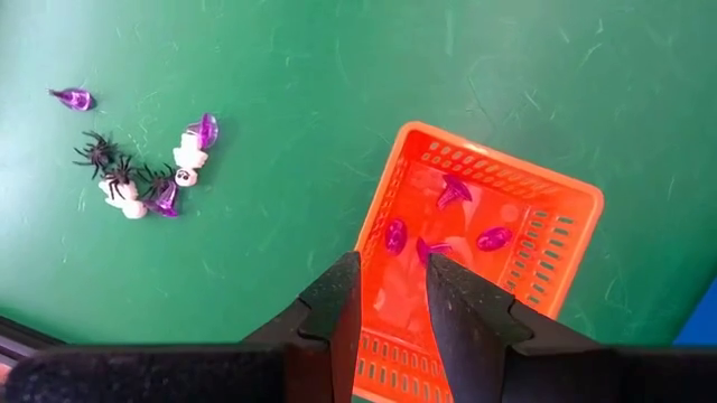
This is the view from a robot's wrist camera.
Question: How far across, left or right, is the orange tray at pixel (560, 224) from the jaws? I need it in cm. Positive means right.
Answer: +10.5

Question: How far in the gripper's pointing direction does the orange tray at pixel (560, 224) lie beyond the fingertips? I need it in cm.
Answer: 9.6

